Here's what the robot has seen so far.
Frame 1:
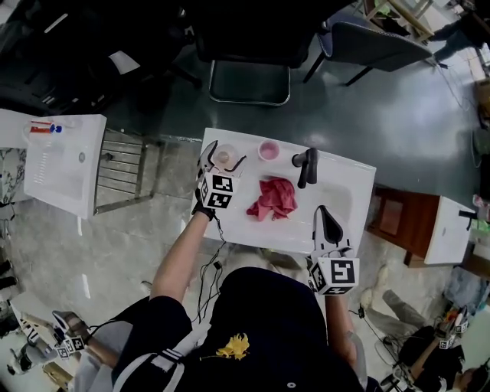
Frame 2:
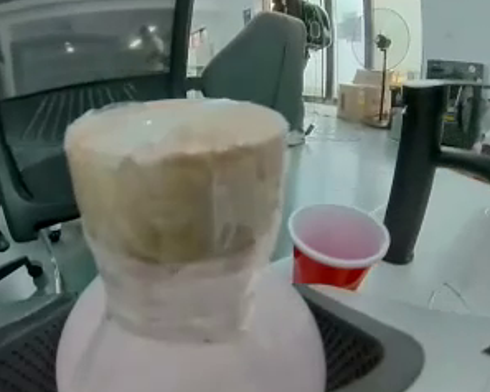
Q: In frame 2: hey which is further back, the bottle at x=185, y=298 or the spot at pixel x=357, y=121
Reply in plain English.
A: The spot at pixel x=357, y=121, it's more distant.
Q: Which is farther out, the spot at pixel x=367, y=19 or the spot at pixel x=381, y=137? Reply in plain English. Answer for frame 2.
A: I think the spot at pixel x=367, y=19.
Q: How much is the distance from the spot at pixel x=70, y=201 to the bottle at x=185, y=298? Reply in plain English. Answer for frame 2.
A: I'd say 48 centimetres.
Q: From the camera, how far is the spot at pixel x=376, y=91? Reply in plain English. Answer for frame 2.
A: It's roughly 322 centimetres from the lens.
